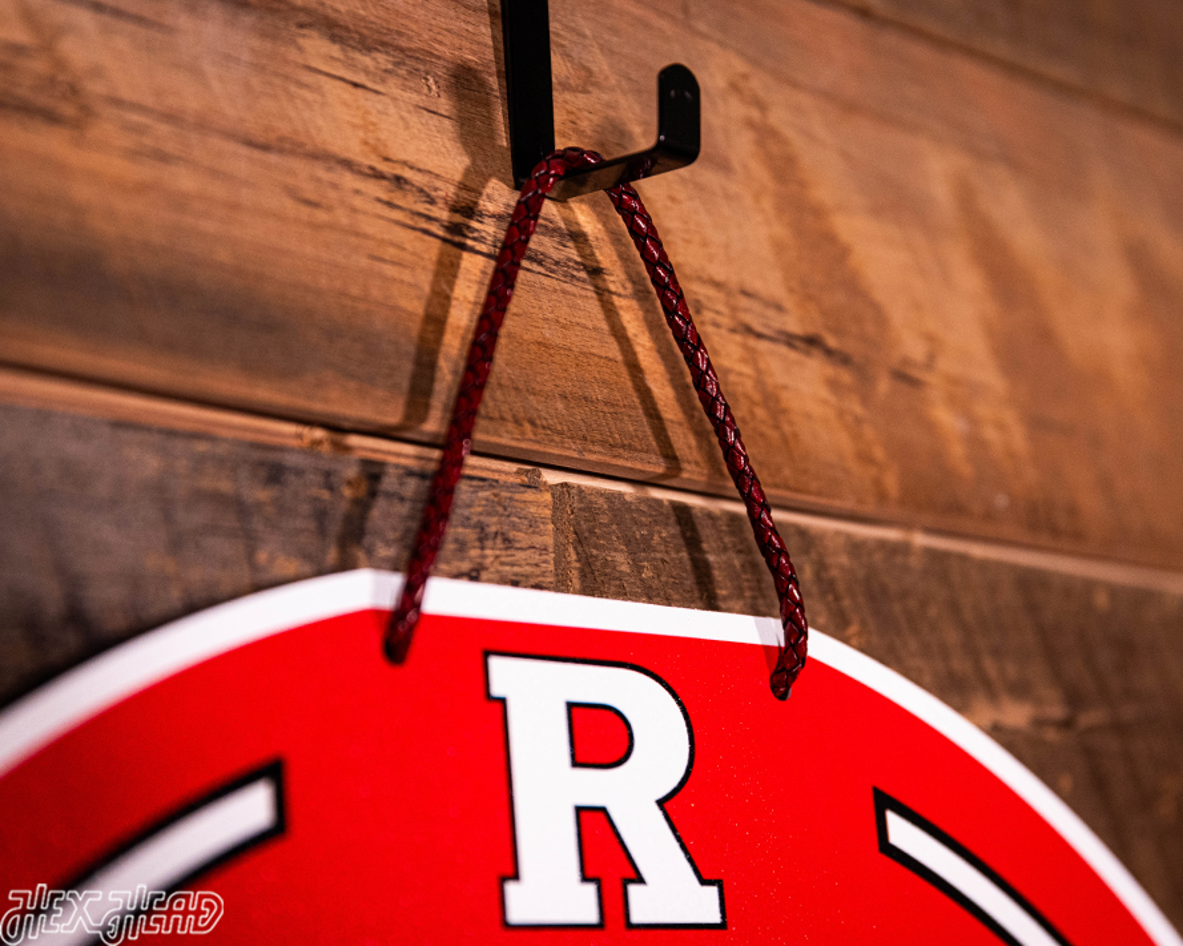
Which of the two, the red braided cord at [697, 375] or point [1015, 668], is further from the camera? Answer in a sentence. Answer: That would be point [1015, 668].
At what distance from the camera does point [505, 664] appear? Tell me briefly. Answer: Somewhere near 30 cm.
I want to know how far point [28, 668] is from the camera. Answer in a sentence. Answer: I'd say 26 cm.
